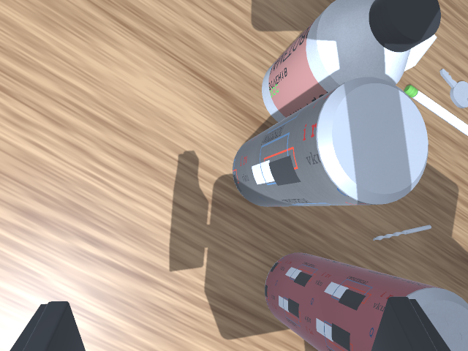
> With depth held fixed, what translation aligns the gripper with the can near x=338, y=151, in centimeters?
right by 4.2, up by 3.3
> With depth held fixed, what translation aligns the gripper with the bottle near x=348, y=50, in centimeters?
right by 6.2, up by 5.6
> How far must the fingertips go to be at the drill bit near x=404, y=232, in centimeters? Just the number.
23.7
